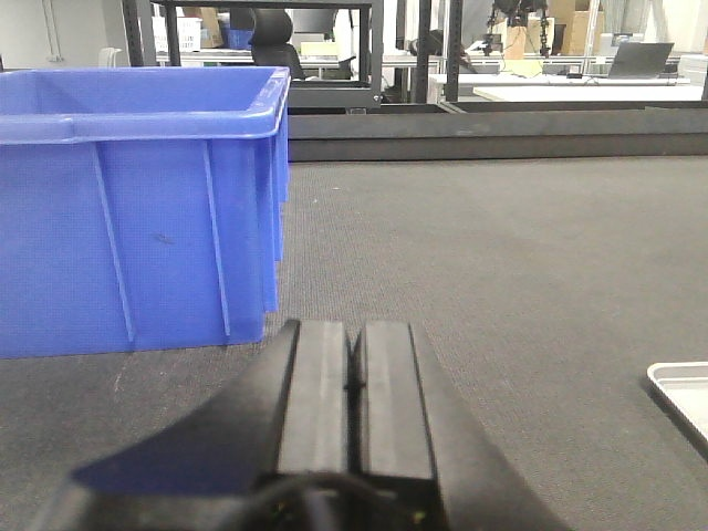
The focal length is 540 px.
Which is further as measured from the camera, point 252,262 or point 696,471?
point 252,262

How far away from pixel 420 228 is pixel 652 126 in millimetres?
602

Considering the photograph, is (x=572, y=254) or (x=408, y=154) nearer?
(x=572, y=254)

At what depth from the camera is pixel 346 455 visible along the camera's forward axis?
0.262ft

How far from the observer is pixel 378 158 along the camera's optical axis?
0.950 metres

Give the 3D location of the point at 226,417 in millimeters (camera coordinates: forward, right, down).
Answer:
(79, -17, 25)

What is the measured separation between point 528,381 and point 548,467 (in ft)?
0.254

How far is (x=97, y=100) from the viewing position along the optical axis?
716 millimetres

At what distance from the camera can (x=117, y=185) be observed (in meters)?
0.339

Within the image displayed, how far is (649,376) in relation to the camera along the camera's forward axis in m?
0.353

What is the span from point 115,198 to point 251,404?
29.3 cm

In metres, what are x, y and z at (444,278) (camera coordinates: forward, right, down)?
(0.508, 0.096, 0.034)

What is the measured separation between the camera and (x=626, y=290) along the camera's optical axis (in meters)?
0.491

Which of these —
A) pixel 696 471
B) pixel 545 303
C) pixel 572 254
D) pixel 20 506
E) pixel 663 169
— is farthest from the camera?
pixel 663 169

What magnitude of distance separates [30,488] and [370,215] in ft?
1.547

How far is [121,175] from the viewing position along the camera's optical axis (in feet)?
1.106

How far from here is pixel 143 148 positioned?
13.06 inches

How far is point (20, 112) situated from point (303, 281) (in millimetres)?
428

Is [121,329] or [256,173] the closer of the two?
[256,173]

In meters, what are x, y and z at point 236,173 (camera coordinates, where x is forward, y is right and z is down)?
(0.347, -0.066, -0.044)

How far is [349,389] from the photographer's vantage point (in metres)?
0.092

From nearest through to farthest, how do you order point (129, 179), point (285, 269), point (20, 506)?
point (20, 506)
point (129, 179)
point (285, 269)

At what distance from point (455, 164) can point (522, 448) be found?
682 mm
